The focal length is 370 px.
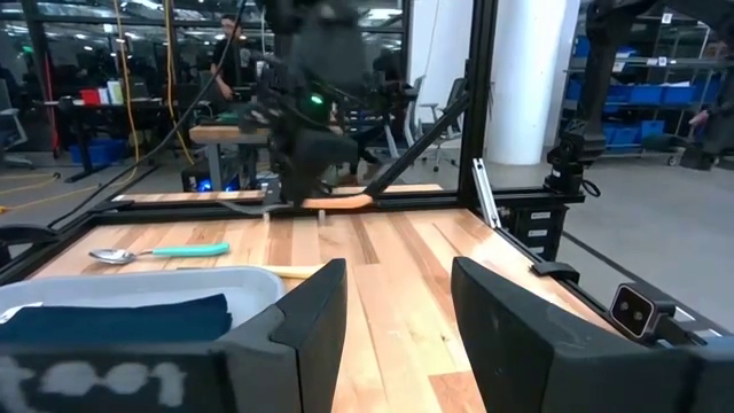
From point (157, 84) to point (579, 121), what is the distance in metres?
4.002

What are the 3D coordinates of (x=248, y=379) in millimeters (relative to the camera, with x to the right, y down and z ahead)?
(-13, 18, 39)

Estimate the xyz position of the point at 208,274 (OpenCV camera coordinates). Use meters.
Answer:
(-0.212, 0.085, 0.487)

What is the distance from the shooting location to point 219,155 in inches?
81.34

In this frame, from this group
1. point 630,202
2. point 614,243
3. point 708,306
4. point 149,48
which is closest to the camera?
point 708,306

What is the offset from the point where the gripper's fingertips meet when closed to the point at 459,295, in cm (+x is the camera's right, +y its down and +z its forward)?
(1.4, 0.3, -1.2)

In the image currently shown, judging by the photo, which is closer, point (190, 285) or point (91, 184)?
point (190, 285)

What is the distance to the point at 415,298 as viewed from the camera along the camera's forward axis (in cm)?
47.5

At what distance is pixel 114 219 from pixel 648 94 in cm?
452.5

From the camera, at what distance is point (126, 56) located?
3547 mm

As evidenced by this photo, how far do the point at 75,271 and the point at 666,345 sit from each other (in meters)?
0.734

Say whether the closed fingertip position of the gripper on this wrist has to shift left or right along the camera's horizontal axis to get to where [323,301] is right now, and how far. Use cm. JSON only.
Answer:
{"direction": "left", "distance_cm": 1.9}

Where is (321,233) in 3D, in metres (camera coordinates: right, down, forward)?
(-0.085, 0.041, 0.662)

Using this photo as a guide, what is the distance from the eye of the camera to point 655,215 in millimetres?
2939

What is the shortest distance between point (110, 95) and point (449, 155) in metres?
3.257

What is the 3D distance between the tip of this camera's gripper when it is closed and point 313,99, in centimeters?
29.0

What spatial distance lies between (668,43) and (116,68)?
5.298 meters

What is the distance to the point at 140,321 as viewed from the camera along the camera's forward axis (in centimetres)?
40.2

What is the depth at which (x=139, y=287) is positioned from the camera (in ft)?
1.543

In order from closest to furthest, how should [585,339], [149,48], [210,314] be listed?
[585,339], [210,314], [149,48]

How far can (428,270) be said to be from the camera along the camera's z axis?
1.788 ft

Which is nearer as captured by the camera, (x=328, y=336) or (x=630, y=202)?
(x=328, y=336)

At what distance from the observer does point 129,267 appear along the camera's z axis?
0.533 metres

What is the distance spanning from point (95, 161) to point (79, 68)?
90.0 cm

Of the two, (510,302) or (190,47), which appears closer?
(510,302)

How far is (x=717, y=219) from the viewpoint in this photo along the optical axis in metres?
2.852

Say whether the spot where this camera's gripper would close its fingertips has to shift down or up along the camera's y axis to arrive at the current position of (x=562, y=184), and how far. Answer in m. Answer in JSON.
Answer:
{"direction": "up", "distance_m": 0.076}
